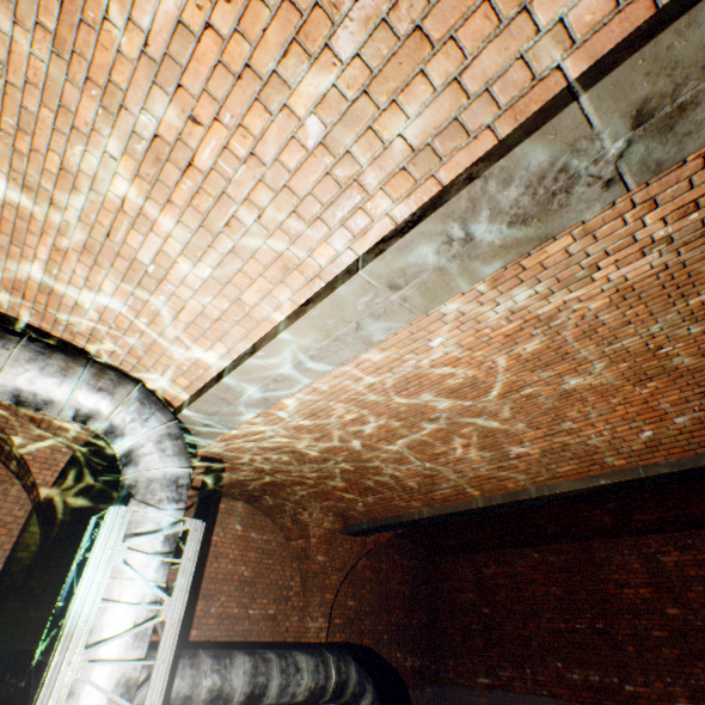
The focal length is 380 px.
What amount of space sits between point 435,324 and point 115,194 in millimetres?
2301

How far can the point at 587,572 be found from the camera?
890cm

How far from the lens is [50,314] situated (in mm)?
3344

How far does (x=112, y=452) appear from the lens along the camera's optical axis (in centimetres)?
534

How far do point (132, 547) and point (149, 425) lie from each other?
3.38ft

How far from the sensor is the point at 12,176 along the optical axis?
7.71 ft

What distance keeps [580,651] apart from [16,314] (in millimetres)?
11743

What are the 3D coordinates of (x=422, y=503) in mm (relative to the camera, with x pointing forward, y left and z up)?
(7045, -1296, -2794)

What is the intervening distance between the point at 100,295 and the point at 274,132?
207 cm

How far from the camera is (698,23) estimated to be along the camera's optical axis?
1.28 meters

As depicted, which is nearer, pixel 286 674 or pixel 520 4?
pixel 520 4

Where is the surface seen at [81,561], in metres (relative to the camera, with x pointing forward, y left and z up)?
(3.40, 2.39, -1.84)

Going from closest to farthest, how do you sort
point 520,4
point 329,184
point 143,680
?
point 520,4 < point 329,184 < point 143,680

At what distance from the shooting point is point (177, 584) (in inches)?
124

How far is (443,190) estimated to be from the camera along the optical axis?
1.92 meters

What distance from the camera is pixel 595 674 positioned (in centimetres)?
806

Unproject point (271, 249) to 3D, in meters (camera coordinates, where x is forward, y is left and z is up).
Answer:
(2.42, 0.51, 0.65)

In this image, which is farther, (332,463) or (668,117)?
(332,463)

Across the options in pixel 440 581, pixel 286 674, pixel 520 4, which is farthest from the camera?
pixel 440 581

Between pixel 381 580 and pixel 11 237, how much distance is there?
10698mm

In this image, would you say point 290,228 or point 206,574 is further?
point 206,574

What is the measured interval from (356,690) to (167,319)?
6.20m

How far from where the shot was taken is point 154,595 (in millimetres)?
3149
